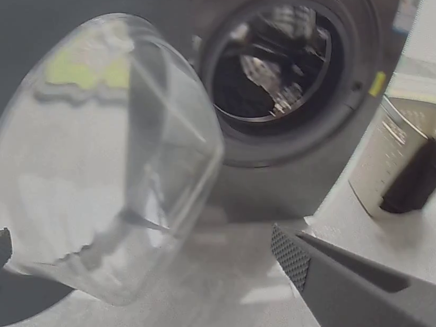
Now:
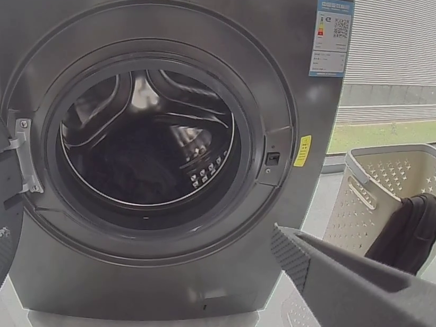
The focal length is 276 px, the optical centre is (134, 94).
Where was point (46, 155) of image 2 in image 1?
[206, 69]
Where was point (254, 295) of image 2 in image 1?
[311, 201]
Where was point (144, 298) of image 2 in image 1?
[235, 200]
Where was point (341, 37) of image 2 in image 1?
[414, 6]
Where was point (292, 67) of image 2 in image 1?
[384, 21]
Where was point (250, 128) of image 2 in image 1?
[349, 61]
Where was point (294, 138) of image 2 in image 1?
[373, 72]
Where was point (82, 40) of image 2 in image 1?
out of view
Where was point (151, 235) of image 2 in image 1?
[261, 142]
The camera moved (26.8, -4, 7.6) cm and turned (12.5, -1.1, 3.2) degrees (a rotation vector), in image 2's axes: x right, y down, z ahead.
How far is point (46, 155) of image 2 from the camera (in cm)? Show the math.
In image 1: (206, 69)
Lens distortion: small
With the camera's turn undone = (206, 69) rotated by (-12.5, 1.1, -3.2) degrees = (212, 125)
Shift in x = 212 - 46 = 166 px
Pixels from centre = 212 - 134 = 78 px
Depth = (focal length * move right - pixels from centre * move ahead) / shift = (276 * 26.8 - 78 * 7.6) / 166 = (7396.8 - 592.8) / 166 = 6804 / 166 = 41.0 cm
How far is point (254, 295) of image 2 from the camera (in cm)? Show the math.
In image 1: (311, 201)
Lens distortion: too large to triangulate
Estimated depth ~ 51.0 cm
